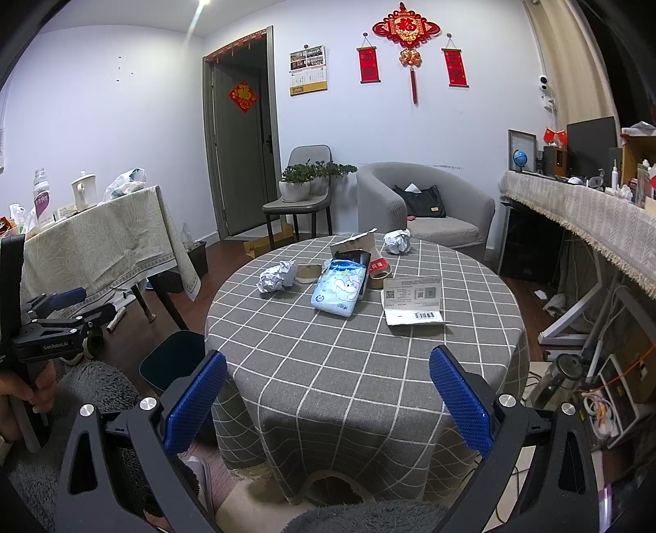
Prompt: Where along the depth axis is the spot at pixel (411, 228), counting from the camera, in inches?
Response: 46.6 inches

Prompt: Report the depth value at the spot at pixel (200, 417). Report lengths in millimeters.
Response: 76 millimeters

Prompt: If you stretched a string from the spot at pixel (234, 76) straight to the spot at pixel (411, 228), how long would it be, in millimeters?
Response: 2600 millimeters

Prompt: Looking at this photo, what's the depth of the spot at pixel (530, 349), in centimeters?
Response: 82.0 centimeters

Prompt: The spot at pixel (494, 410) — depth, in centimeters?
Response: 6.1 centimeters

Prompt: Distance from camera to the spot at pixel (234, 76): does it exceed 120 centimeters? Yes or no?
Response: yes

